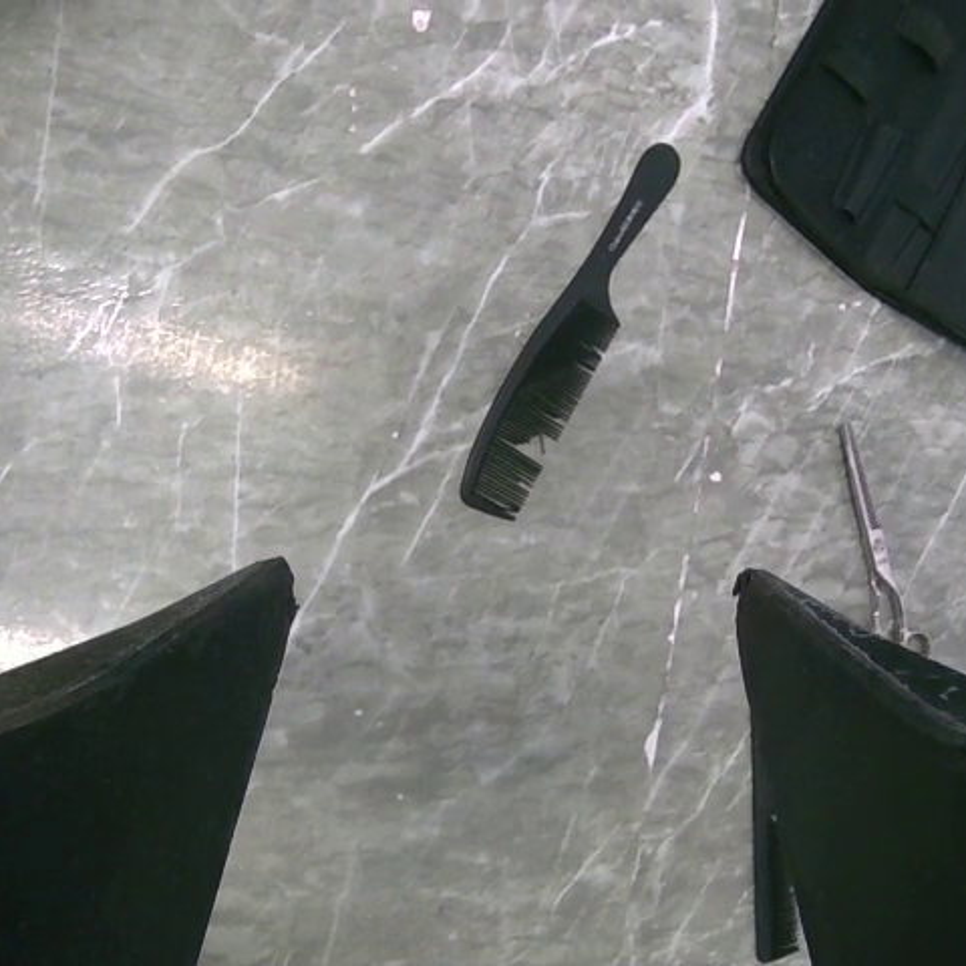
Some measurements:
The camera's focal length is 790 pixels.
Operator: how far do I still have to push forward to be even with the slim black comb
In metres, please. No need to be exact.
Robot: 0.20 metres
